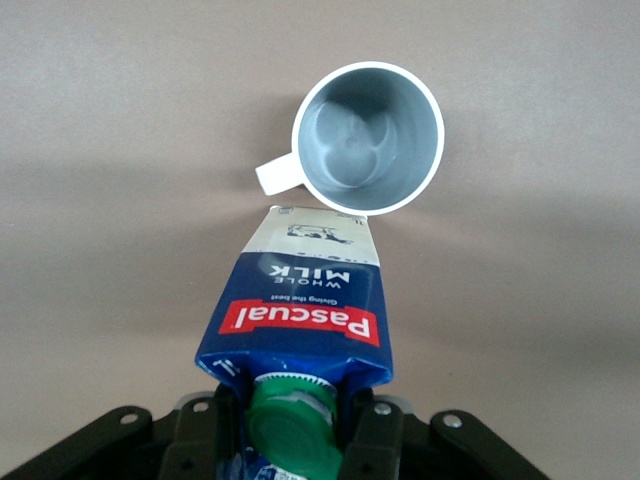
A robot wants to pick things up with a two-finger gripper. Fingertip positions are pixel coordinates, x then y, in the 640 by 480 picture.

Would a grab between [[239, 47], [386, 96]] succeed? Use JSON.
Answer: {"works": false, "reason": "finger_hits_object"}

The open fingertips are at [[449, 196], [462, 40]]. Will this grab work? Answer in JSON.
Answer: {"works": false, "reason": "slips"}

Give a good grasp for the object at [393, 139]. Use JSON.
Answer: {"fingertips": [[332, 211], [363, 60]]}

